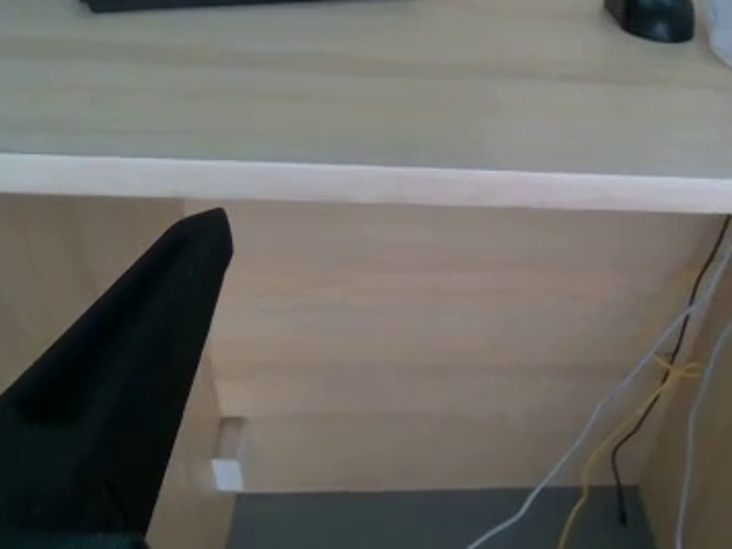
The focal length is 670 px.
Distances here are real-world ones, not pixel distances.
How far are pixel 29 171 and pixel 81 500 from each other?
23.8cm

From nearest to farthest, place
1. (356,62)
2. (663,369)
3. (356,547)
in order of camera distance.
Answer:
1. (356,62)
2. (663,369)
3. (356,547)

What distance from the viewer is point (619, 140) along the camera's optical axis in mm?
303

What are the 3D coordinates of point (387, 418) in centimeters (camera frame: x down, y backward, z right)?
(23.4, -110.2, 4.1)

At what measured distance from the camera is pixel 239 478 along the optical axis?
1115mm

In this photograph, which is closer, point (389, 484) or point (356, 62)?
point (356, 62)

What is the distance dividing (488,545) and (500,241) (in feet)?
1.82

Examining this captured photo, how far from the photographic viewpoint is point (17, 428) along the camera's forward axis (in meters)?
0.09

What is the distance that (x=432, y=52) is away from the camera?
1.290 feet

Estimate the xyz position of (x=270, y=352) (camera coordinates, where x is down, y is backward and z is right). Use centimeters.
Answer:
(11.5, -100.7, -13.2)

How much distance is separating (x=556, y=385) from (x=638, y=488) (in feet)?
1.02

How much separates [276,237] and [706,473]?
0.69 metres

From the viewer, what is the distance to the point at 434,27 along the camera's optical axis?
431 millimetres

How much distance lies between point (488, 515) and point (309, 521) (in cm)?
30.3

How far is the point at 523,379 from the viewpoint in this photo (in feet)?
3.38

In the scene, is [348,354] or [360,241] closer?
[360,241]

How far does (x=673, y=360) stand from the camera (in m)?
0.97

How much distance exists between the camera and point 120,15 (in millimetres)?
430

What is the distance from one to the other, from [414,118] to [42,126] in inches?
6.33

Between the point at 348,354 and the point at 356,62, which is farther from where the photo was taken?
the point at 348,354

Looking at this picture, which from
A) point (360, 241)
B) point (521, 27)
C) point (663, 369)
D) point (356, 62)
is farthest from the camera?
point (663, 369)

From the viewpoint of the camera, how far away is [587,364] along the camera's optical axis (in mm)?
1005

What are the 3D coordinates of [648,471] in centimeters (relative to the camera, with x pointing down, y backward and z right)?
(34.2, -111.9, 49.0)
